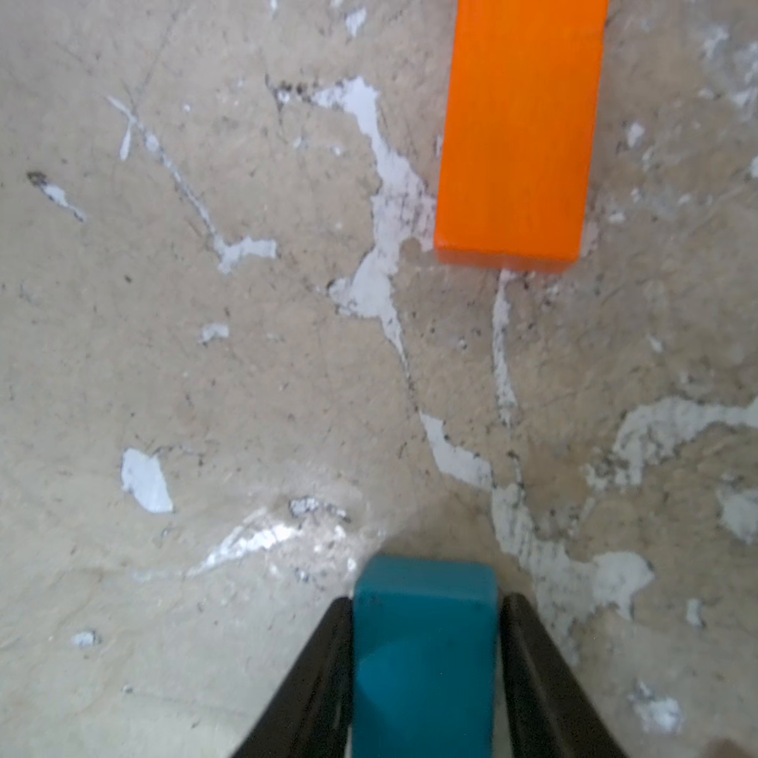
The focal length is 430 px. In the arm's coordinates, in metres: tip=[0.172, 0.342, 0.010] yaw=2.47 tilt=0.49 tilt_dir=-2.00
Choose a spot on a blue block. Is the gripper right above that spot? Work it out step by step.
Blue block: at (426, 606)
Where the gripper would land: (427, 621)
Error right in the picture: about 0.001 m
Error up in the picture: about 0.008 m
Picture right, in the arm's axes = (cos(yaw), sin(yaw)) = (cos(2.47), sin(2.47)) = (-0.783, 0.622)
Picture up, in the arm's axes = (-sin(yaw), cos(yaw)) = (-0.622, -0.783)
Move = error right * picture right + error up * picture up = 0.001 * (-0.783, 0.622) + 0.008 * (-0.622, -0.783) = (-0.006, -0.006) m
Goal = tip + move = (0.172, 0.342) + (-0.006, -0.006) = (0.166, 0.336) m
Distance to move = sqrt((-0.006)^2 + (-0.006)^2) = 0.008 m
Lined up (within 0.02 m)? 0.008 < 0.02, so yes
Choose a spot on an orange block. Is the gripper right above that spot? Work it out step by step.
Orange block: at (527, 45)
Where the gripper would land: (427, 621)
Error right in the picture: about 0.021 m
Error up in the picture: about 0.110 m
Picture right, in the arm's axes = (cos(yaw), sin(yaw)) = (cos(2.47), sin(2.47)) = (-0.783, 0.622)
Picture up, in the arm's axes = (-sin(yaw), cos(yaw)) = (-0.622, -0.783)
Move = error right * picture right + error up * picture up = 0.021 * (-0.783, 0.622) + 0.110 * (-0.622, -0.783) = (-0.085, -0.073) m
Goal = tip + move = (0.172, 0.342) + (-0.085, -0.073) = (0.087, 0.269) m
Distance to move = sqrt((-0.085)^2 + (-0.073)^2) = 0.112 m
Lined up (within 0.02 m)? 0.112 >= 0.02, so no
